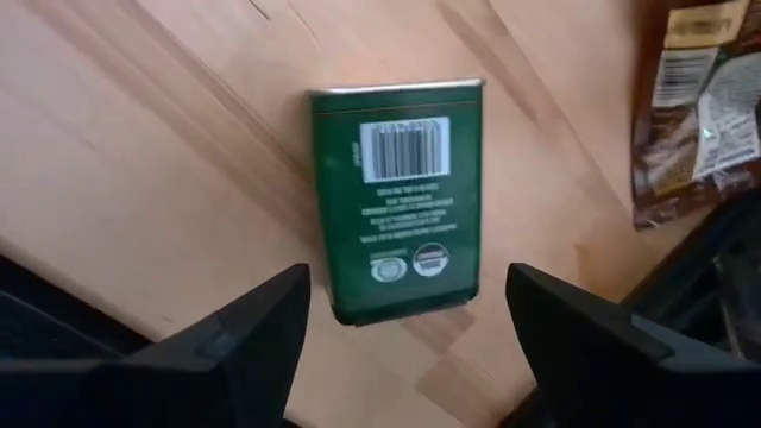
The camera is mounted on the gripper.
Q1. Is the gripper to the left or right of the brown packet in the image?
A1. left

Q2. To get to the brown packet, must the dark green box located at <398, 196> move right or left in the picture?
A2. right

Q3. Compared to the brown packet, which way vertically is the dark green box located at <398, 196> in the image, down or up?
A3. down

